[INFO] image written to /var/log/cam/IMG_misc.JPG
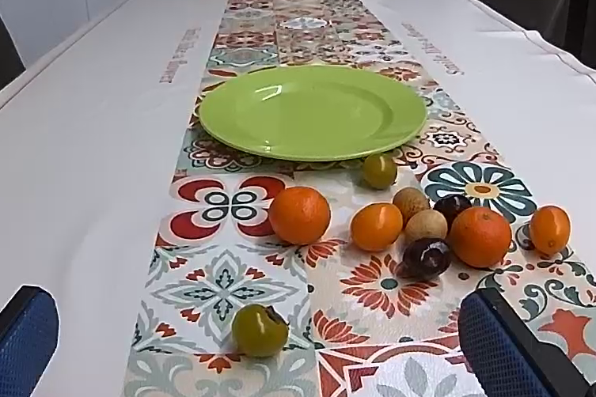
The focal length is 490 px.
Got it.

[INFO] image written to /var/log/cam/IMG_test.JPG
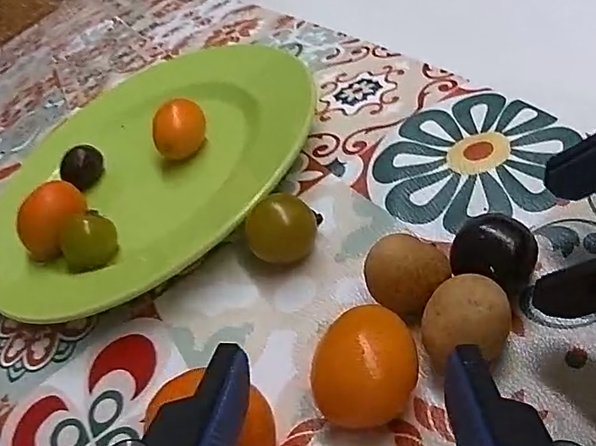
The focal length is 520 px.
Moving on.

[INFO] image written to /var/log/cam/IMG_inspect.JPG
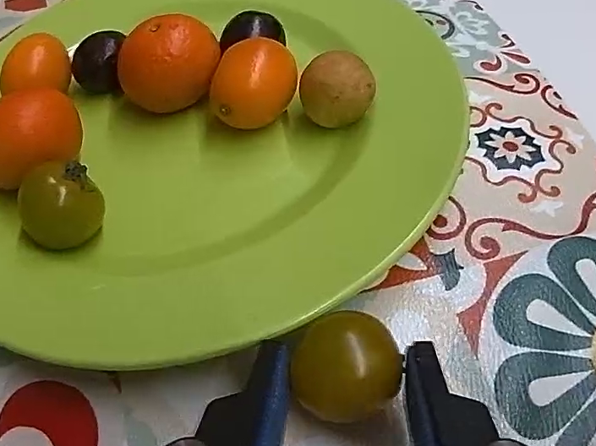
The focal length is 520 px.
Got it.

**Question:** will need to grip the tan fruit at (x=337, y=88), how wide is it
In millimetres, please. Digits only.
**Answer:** 27

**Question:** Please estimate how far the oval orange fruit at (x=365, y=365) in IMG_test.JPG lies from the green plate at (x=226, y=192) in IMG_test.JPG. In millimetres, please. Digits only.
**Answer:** 124

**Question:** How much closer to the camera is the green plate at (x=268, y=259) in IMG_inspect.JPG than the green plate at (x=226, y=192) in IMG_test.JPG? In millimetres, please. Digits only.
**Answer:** 91

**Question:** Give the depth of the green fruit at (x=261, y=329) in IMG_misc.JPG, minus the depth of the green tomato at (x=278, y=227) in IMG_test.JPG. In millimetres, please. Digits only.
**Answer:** 36

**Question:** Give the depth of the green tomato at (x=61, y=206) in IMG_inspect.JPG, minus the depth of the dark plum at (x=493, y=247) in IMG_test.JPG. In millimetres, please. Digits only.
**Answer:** -21

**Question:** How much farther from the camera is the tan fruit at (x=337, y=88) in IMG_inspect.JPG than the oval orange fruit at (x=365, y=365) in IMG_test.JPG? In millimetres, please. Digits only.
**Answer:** 31

